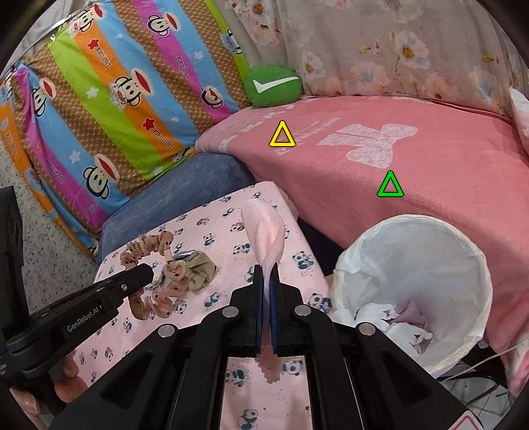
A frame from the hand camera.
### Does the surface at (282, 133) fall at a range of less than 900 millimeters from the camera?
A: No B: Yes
B

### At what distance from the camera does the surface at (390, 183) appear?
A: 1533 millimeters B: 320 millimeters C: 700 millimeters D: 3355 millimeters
B

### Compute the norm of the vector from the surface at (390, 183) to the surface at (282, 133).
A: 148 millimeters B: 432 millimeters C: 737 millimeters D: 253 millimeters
B

